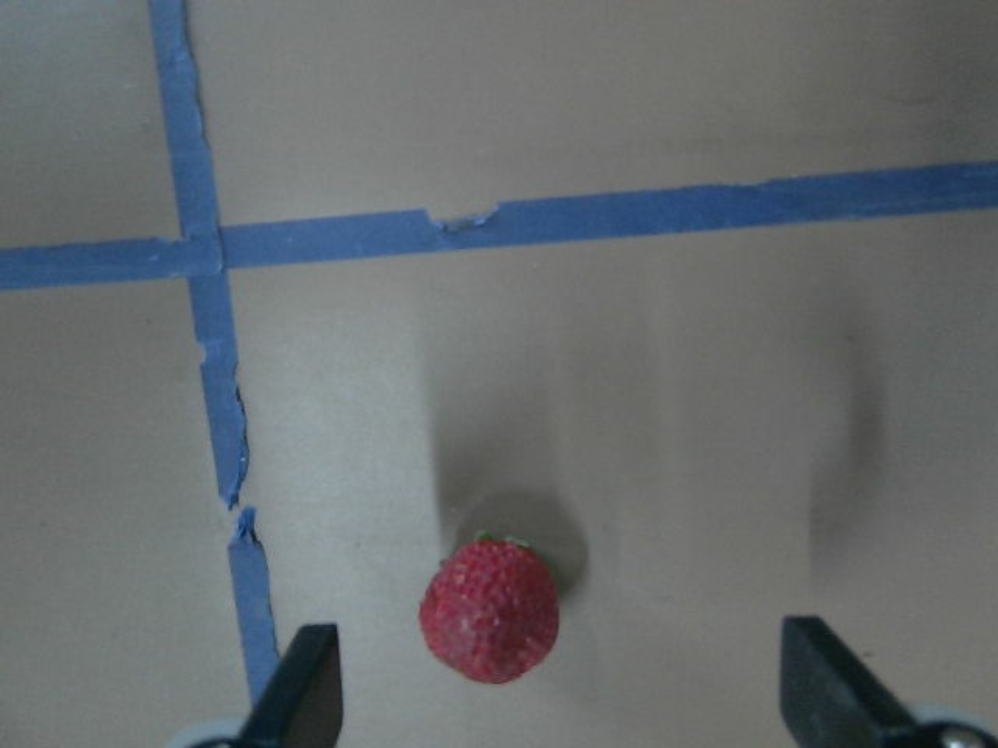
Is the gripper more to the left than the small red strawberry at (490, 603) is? No
